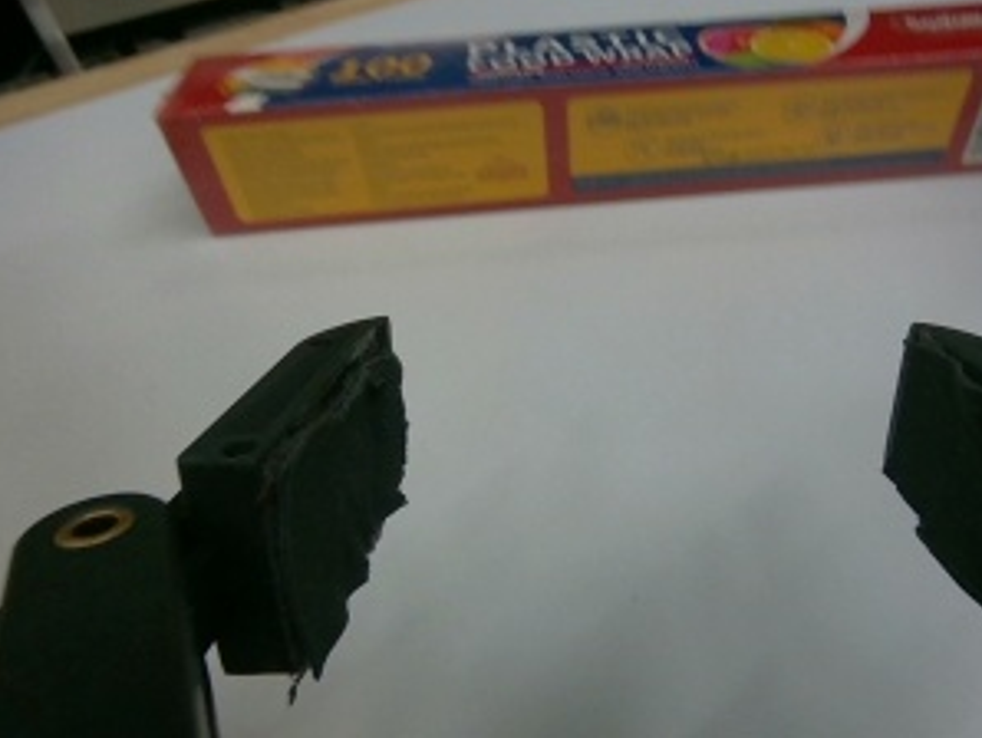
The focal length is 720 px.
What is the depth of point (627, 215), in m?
0.291
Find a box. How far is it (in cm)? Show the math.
Location: (601, 113)
Edges: (613, 27), (626, 195)
Apparent size = √((626 − 613)² + (195 − 27)²) = 169 px
Physical size ≈ 6.6 cm
Depth = focal length × physical size ÷ apparent size = 720 × 6.6 ÷ 169 = 28.1 cm
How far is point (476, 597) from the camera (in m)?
0.179
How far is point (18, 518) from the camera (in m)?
0.198
